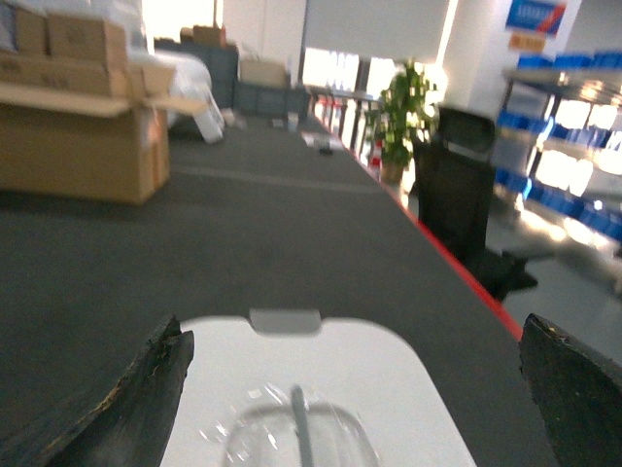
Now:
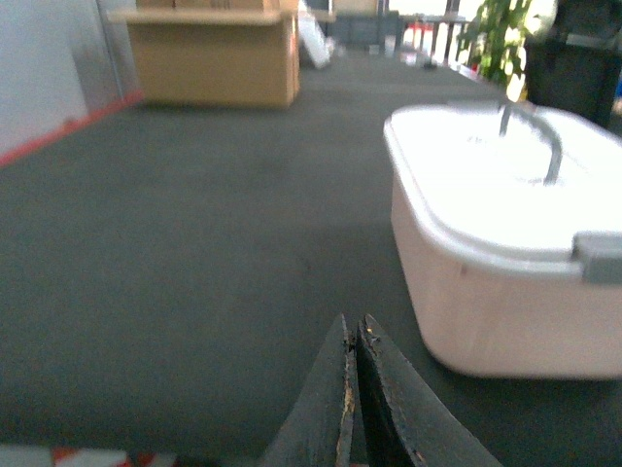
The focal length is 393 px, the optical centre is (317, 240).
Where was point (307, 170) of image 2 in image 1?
[114, 327]
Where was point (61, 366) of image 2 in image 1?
out of view
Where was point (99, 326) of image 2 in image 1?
out of view
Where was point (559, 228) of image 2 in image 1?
out of view
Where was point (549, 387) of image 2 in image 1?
out of view
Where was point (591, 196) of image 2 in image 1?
out of view
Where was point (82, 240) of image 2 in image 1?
out of view
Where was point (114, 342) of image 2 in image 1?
out of view
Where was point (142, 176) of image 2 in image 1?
out of view
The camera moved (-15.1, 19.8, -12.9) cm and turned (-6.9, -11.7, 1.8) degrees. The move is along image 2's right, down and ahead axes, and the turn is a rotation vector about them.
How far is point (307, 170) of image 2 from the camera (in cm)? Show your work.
Same point in image 1: (114, 327)
Lens distortion: small
Without the rotation = (114, 327) rotated by (6.9, 11.7, -1.8) degrees = (212, 278)
Shift in y = 278 - 170 = 108 px
Pixels from centre = 278 - 240 = 38 px
Depth = (focal length * move down - pixels from centre * move ahead) / shift = (393 * 19.8 - 38 * (-12.9)) / 108 = (7781.4 - (-490.2)) / 108 = 8271.6 / 108 = 76.6 cm
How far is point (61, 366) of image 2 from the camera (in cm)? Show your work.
Same point in image 1: out of view, so can't triangulate
Depth by eye ≈ 36.1 cm
